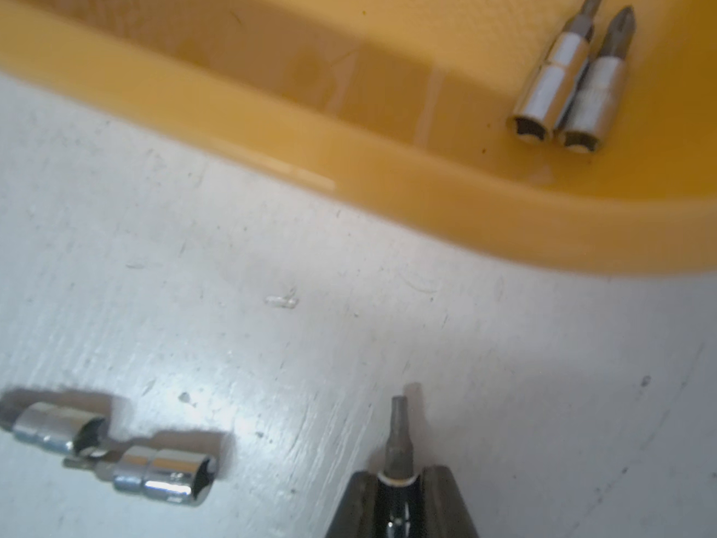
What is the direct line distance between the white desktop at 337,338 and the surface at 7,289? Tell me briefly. I get 0.092 m.
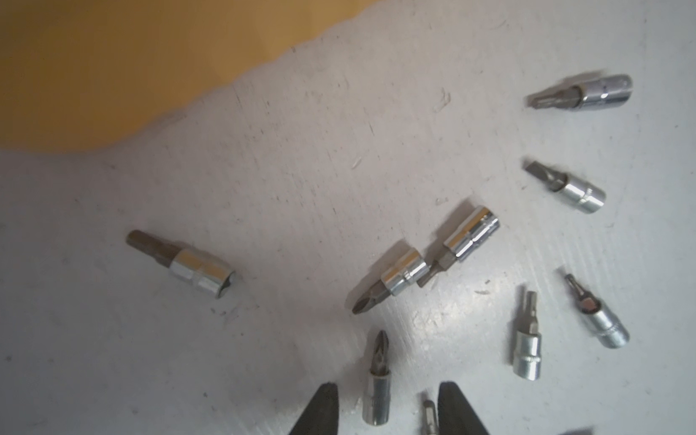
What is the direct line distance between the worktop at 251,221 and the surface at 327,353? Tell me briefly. I get 0.057 m.
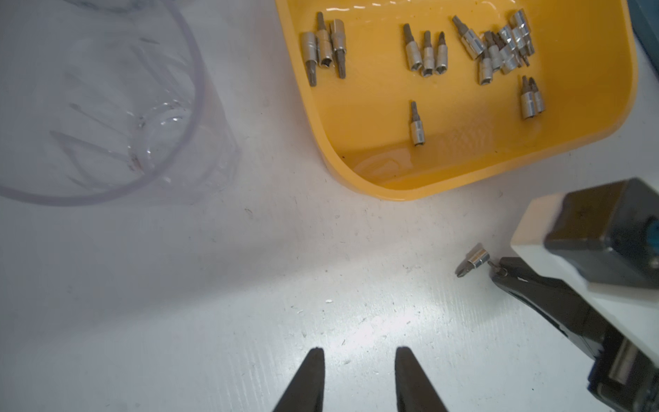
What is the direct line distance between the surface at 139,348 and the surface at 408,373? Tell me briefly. I get 0.183 m.
